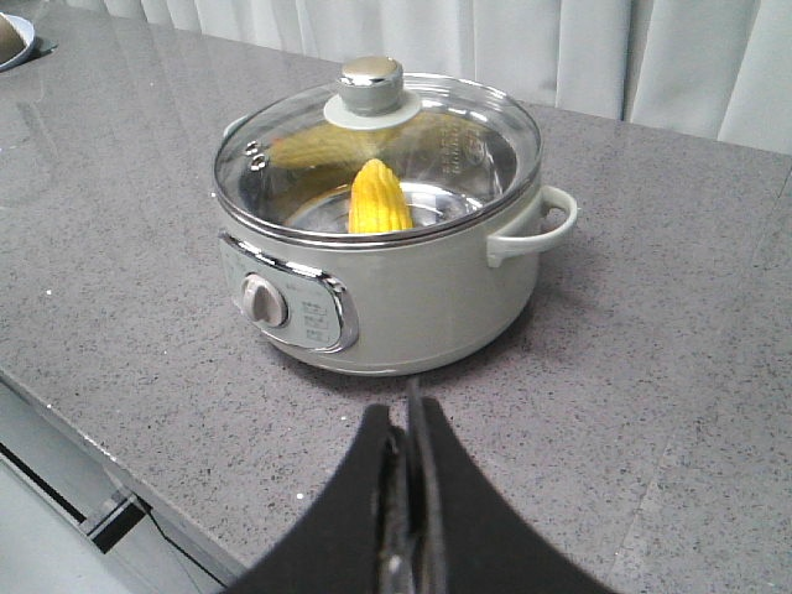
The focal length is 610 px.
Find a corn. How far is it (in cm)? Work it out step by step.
Position in the image: (378, 209)
Endpoints: (352, 196), (404, 196)
Size in the image = 404 - 352 = 52 px
Physical size ~ 4.1 cm
Depth = focal length * physical size / size in the image = 610 * 4.1 / 52 = 48.1 cm
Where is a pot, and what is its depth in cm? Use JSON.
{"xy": [389, 302], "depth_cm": 38.3}
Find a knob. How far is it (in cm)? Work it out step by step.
Position in the image: (262, 300)
Endpoints: (242, 291), (288, 314)
Size in the image = sqrt((288 - 242)**2 + (314 - 291)**2) = 51 px
Physical size ~ 3.4 cm
Depth = focal length * physical size / size in the image = 610 * 3.4 / 51 = 40.7 cm
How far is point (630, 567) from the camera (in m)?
0.340
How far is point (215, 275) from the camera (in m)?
0.570
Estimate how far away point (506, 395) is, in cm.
43.7
